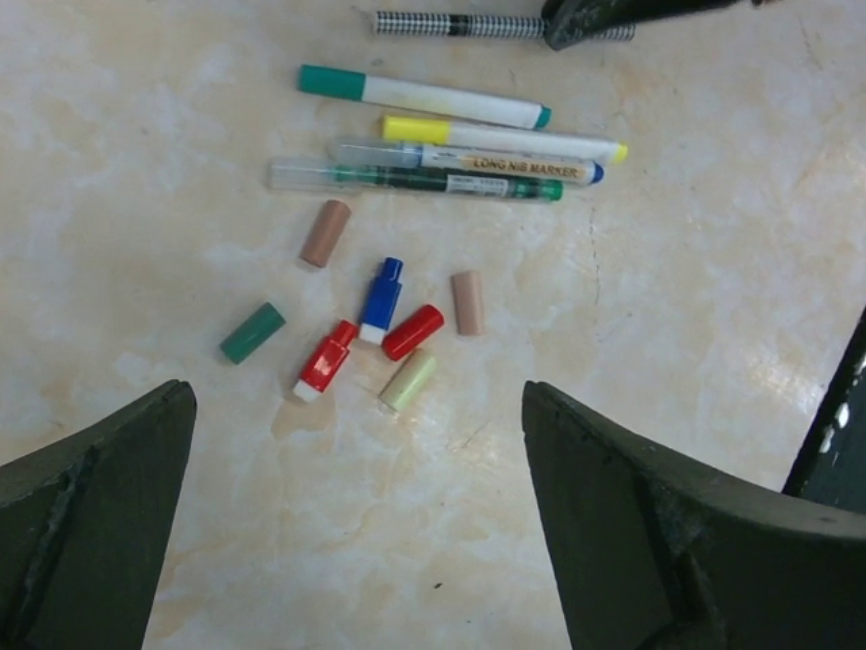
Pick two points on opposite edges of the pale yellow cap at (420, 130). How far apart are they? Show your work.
Actual size ≈ 3.1 cm
Endpoints: (384, 127), (448, 133)
Apparent size = sqrt((448 - 384)^2 + (133 - 127)^2) = 64 px
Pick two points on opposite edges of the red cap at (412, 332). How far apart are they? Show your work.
Actual size ≈ 3.2 cm
Endpoints: (386, 353), (439, 311)
Apparent size = sqrt((439 - 386)^2 + (353 - 311)^2) = 68 px
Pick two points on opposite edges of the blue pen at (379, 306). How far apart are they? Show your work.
Actual size ≈ 4.0 cm
Endpoints: (368, 342), (395, 259)
Apparent size = sqrt((395 - 368)^2 + (342 - 259)^2) = 87 px
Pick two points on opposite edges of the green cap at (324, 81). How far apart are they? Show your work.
Actual size ≈ 2.9 cm
Endpoints: (300, 77), (362, 88)
Apparent size = sqrt((362 - 300)^2 + (88 - 77)^2) = 63 px
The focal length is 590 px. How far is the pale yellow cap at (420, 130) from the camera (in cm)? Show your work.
Distance = focal length * actual size / apparent size = 590 * 3.1 / 64 = 28.6 cm
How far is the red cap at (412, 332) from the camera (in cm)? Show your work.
Distance = focal length * actual size / apparent size = 590 * 3.2 / 68 = 27.8 cm
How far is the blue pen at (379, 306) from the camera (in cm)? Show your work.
Distance = focal length * actual size / apparent size = 590 * 4.0 / 87 = 27.1 cm
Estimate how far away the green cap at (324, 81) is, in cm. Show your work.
Distance = focal length * actual size / apparent size = 590 * 2.9 / 63 = 27.2 cm
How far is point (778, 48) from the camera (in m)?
0.31
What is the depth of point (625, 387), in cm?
29.4
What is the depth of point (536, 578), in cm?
28.5
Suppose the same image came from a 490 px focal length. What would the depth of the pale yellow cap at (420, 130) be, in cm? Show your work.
Distance = focal length * actual size / apparent size = 490 * 3.1 / 64 = 23.7 cm
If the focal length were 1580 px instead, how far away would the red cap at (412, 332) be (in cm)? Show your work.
Distance = focal length * actual size / apparent size = 1580 * 3.2 / 68 = 74.4 cm
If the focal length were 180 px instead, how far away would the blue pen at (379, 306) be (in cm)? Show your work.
Distance = focal length * actual size / apparent size = 180 * 4.0 / 87 = 8.3 cm
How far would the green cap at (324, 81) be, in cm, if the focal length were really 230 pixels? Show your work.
Distance = focal length * actual size / apparent size = 230 * 2.9 / 63 = 10.6 cm
